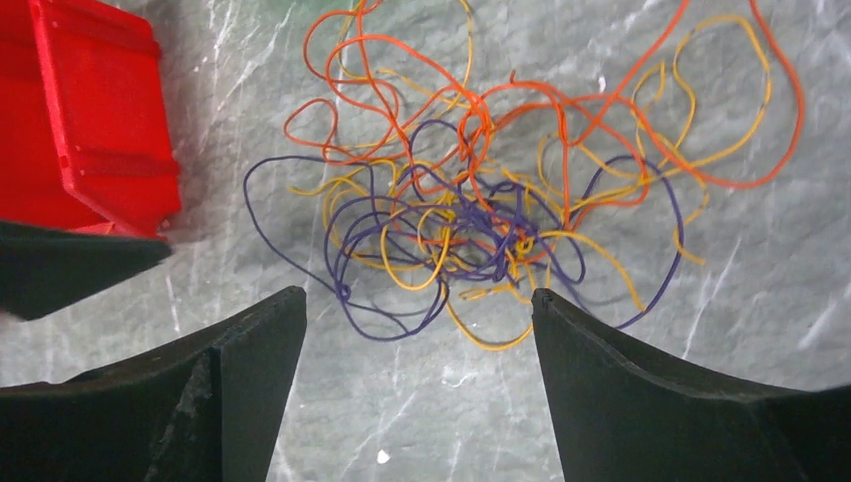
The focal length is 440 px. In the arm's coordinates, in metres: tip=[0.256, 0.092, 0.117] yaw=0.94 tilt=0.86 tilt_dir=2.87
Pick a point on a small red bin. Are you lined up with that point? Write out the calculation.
Small red bin: pixel (89, 170)
Where the gripper would land if lowered vertically: (493, 258)
Error right in the image ≈ -0.242 m
Error up in the image ≈ 0.052 m
Image right, in the arm's axes = (cos(yaw), sin(yaw)) = (cos(0.94), sin(0.94)) = (0.590, 0.808)
Image up, in the arm's axes = (-sin(yaw), cos(yaw)) = (-0.808, 0.590)
Move = error right × image right + error up × image up = -0.242 × (0.590, 0.808) + 0.052 × (-0.808, 0.590) = (-0.185, -0.165) m
New position = tip + move = (0.256, 0.092) + (-0.185, -0.165) = (0.071, -0.073) m
Length of the move = √((-0.185)² + (-0.165)²) = 0.248 m
Lined up (within 0.02 m)? 0.248 ≥ 0.02, so no
